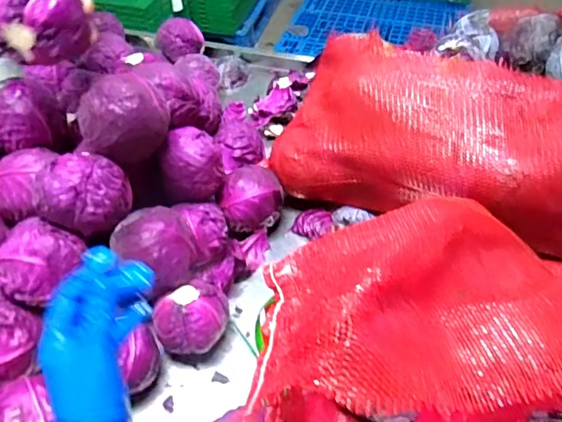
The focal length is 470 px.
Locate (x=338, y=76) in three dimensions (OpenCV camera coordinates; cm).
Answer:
(9.2, -21.2, 73.3)

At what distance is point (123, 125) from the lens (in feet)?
2.012

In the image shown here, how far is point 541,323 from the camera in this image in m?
0.465

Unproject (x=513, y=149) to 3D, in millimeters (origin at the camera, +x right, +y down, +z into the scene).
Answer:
(322, -85, 624)

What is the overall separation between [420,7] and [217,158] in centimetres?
203.0

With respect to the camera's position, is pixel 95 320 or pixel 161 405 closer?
pixel 95 320

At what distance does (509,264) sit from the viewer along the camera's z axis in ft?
1.929

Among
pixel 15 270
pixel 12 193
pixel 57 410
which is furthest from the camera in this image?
pixel 12 193

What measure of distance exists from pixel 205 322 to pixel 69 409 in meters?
0.285

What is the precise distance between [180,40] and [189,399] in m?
0.772

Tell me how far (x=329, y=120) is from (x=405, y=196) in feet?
0.565

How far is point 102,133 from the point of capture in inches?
23.94

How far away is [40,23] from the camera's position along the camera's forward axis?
574 mm

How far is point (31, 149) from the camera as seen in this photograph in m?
0.703

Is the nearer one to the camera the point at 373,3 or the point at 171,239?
the point at 171,239

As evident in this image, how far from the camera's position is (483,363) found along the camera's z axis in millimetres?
452

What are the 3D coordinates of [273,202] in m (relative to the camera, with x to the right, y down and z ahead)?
(-0.011, -0.014, 0.756)

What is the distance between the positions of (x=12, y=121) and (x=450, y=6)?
2202 mm

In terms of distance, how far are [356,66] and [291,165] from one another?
189mm

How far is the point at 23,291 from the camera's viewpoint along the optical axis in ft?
2.021

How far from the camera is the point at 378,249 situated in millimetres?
473

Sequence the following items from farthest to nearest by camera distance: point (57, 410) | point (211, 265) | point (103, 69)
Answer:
point (103, 69)
point (211, 265)
point (57, 410)

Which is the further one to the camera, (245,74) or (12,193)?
(245,74)
